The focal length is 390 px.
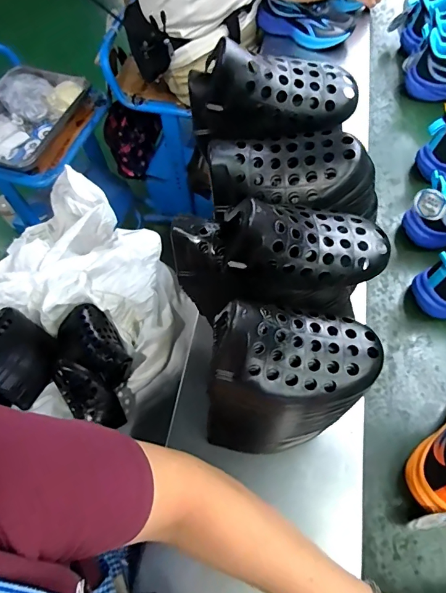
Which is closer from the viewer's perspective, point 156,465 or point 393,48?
point 156,465

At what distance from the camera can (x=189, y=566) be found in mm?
434

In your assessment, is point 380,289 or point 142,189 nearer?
point 380,289

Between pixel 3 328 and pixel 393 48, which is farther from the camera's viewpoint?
pixel 393 48

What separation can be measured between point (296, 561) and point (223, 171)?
349 mm

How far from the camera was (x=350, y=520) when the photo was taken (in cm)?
44.5

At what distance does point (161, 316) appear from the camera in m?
0.756

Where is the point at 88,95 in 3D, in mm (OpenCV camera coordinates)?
(-385, -576, 1121)

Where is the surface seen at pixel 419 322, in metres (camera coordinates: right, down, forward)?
(0.293, 0.039, 0.582)

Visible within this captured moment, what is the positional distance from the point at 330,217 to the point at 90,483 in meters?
0.284

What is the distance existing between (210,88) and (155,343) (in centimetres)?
44.8

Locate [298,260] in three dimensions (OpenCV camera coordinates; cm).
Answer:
(6.2, -3.0, 32.4)

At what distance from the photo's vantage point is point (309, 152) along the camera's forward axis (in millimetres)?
383

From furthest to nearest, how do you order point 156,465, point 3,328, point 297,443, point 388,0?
point 388,0
point 3,328
point 297,443
point 156,465

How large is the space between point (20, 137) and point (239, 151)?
0.900 meters

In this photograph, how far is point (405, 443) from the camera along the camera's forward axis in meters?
0.501

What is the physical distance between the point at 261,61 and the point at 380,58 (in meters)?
0.745

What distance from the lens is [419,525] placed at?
426 mm

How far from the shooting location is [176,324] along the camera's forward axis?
793mm

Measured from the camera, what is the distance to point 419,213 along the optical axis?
23.92 inches

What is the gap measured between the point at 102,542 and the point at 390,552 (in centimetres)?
36.2

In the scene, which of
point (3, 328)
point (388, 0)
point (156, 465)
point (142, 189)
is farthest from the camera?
point (142, 189)

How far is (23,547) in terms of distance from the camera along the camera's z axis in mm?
199
